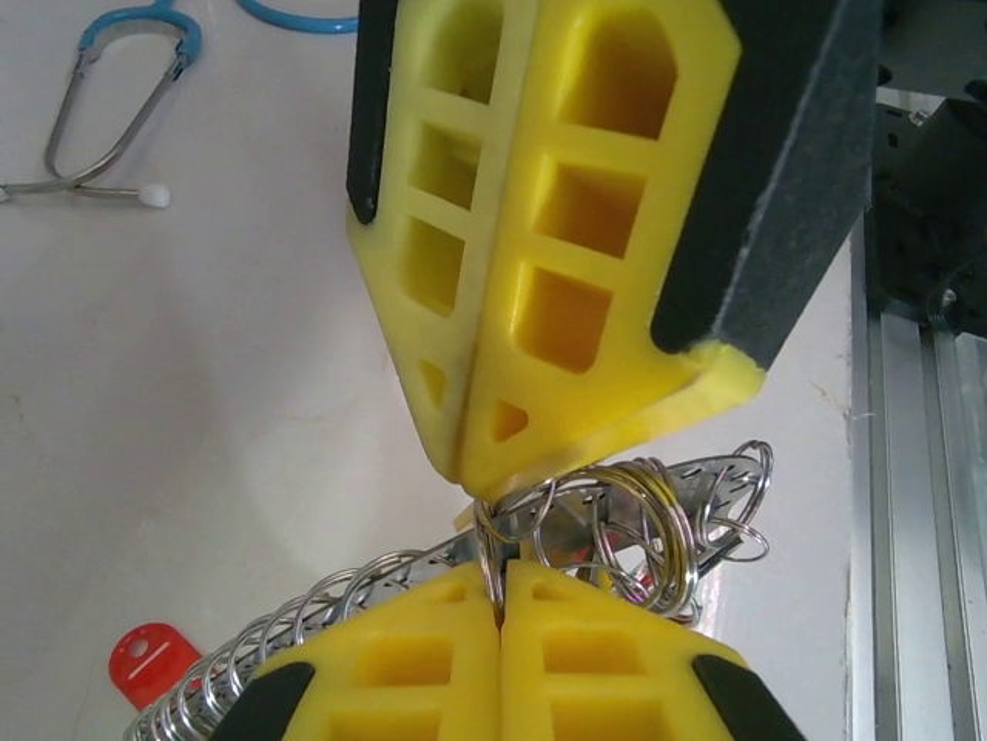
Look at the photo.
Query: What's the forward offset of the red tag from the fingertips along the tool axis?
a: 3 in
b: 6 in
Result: a
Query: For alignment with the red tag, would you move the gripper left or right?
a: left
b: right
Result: a
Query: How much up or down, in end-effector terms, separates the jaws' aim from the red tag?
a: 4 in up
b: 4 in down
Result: b
